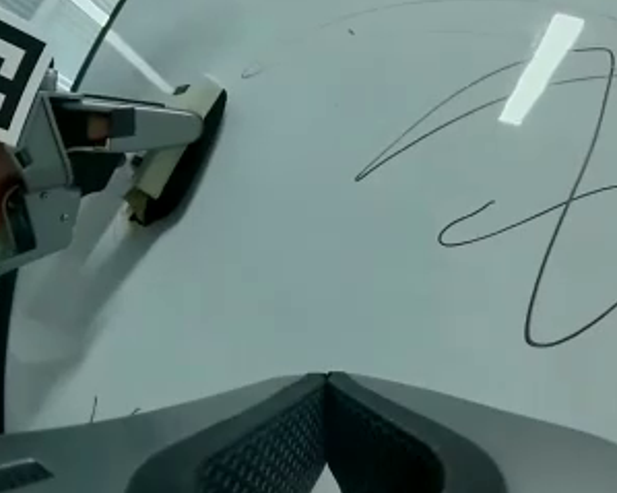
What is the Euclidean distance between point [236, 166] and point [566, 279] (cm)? 25.9 centimeters
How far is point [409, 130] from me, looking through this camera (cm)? 20.9 centimeters
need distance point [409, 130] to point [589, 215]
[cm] 14.0 centimeters
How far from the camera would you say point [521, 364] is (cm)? 16.5 centimeters
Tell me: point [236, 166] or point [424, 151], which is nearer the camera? point [424, 151]
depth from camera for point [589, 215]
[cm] 16.0 centimeters
